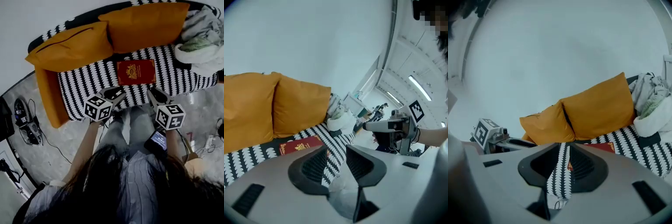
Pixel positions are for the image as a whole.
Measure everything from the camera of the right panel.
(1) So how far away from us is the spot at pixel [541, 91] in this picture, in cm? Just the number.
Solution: 61.0
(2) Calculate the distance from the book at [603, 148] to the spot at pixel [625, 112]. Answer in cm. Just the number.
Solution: 28.9
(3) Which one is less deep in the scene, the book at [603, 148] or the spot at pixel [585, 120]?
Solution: book at [603, 148]
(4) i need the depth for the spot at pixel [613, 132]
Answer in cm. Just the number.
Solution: 39.8
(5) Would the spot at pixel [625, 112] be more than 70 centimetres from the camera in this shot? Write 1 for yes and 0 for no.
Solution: 0
